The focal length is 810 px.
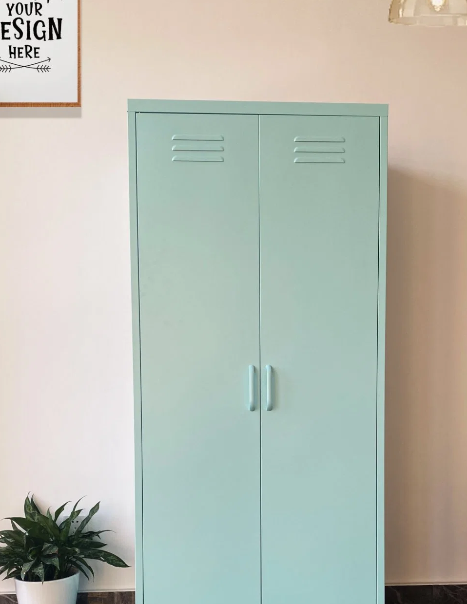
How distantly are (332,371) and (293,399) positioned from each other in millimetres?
188

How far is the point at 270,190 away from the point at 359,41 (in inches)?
41.9

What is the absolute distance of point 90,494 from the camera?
12.4 feet

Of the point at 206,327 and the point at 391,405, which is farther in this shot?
the point at 391,405

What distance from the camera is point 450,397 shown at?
380 centimetres

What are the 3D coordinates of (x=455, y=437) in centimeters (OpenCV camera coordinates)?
(105, 64, 380)

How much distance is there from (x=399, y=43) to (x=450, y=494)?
7.02 ft

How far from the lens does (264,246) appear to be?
3174 millimetres

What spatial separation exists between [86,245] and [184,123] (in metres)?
0.91

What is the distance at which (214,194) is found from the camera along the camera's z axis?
316cm

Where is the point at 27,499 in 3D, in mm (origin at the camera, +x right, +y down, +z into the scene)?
(-928, 890, 3713)

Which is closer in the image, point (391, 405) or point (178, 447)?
point (178, 447)

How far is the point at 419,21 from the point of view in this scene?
226 cm

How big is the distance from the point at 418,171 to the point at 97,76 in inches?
61.1

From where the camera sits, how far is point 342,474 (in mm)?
3207

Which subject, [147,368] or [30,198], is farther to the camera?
[30,198]

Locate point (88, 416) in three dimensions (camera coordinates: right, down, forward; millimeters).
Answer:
(-669, 531, 3787)

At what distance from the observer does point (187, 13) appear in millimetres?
3722

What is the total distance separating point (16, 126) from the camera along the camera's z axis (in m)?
3.75

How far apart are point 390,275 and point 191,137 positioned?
122cm

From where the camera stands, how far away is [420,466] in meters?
3.80
